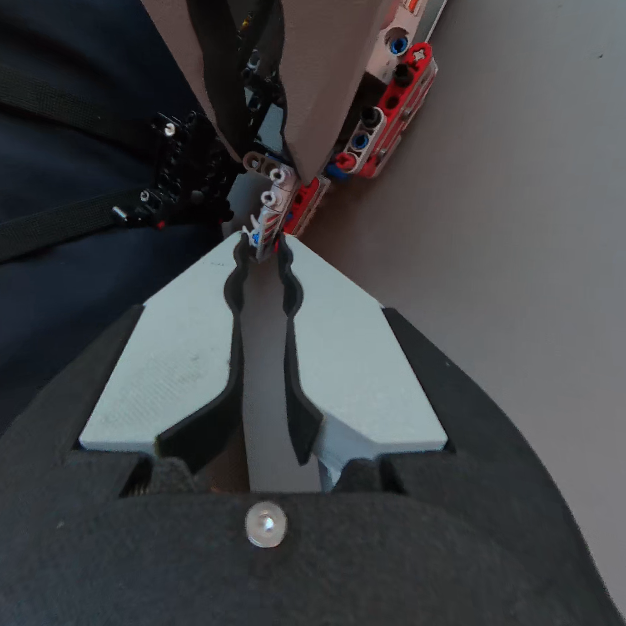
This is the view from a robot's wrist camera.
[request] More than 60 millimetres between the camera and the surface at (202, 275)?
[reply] Yes
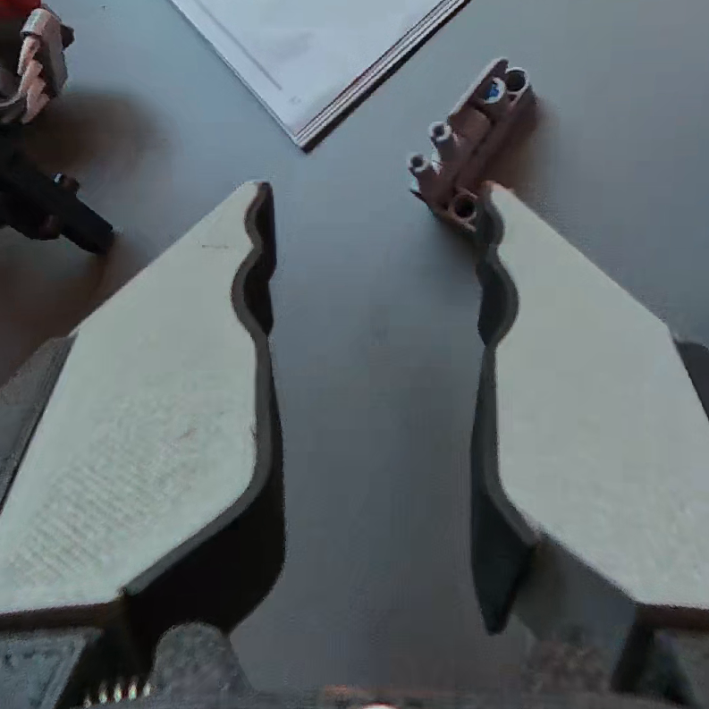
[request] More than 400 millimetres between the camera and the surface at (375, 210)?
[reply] No
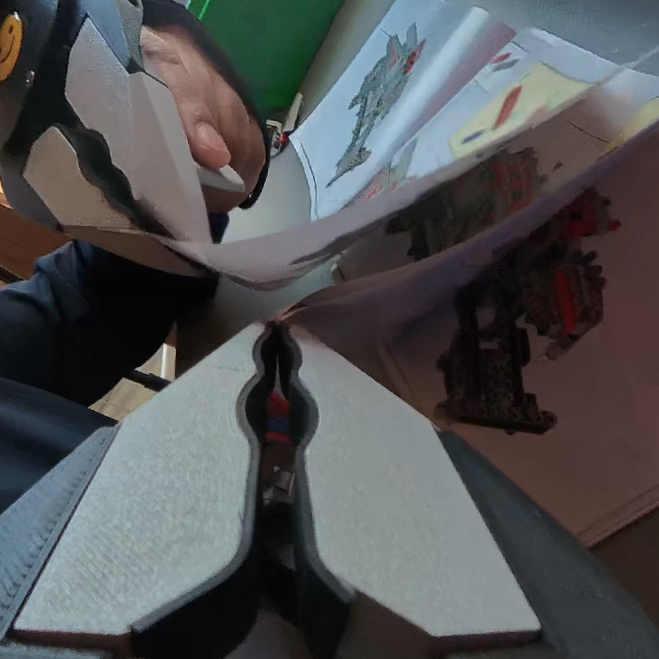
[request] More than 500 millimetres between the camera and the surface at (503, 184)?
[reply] No
